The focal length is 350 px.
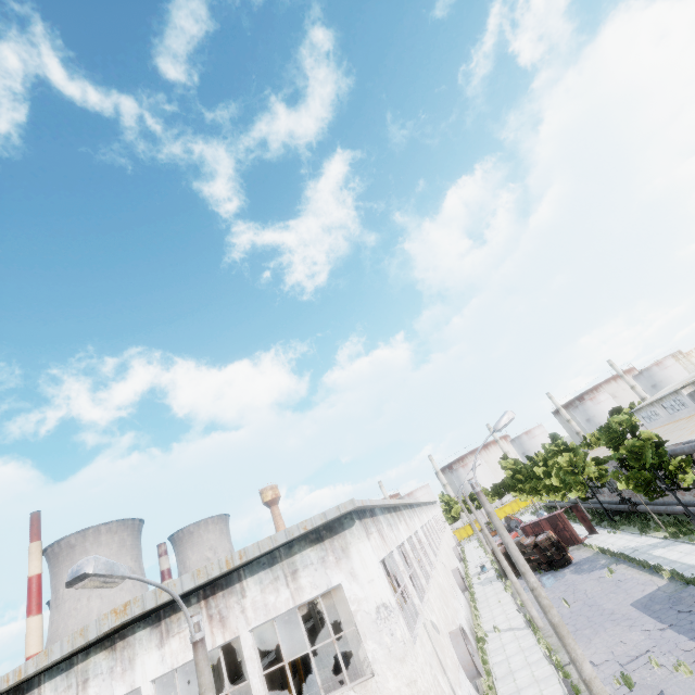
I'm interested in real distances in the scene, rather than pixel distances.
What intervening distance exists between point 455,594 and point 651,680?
1574cm

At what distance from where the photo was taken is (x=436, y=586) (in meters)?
21.1

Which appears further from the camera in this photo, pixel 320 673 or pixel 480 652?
pixel 320 673

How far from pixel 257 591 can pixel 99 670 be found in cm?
687

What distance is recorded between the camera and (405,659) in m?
10.7

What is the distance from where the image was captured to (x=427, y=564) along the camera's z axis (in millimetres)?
22438

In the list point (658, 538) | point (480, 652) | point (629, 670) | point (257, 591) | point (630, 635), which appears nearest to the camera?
point (257, 591)

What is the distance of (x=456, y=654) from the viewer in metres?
16.6

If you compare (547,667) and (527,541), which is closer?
(547,667)

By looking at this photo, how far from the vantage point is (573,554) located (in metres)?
32.8

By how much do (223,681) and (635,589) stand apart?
26487mm

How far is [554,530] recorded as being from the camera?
121ft

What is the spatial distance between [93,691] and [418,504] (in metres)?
30.0

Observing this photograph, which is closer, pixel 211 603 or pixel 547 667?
pixel 211 603

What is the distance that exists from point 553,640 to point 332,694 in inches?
644

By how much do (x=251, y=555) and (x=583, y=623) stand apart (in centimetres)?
2051

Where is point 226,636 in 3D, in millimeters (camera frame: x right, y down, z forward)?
(-4282, 10234, 12289)

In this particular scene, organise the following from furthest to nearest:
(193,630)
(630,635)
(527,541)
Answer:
(527,541) > (630,635) > (193,630)

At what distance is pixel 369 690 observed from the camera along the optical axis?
35.0 ft

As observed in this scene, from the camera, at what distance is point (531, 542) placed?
32562 mm

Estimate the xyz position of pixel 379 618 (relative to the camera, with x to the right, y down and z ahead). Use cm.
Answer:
(104, 881, 1130)

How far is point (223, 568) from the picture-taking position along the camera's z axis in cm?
1262

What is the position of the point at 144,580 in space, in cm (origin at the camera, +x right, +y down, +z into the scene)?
(-370, 426, 635)
